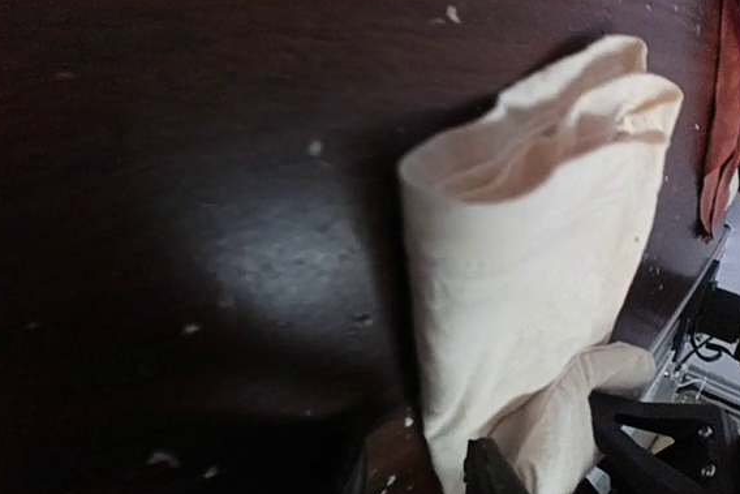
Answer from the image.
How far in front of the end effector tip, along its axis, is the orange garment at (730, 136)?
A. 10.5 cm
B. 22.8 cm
B
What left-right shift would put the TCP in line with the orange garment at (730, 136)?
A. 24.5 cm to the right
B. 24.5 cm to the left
A
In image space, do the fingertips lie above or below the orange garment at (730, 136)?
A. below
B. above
A
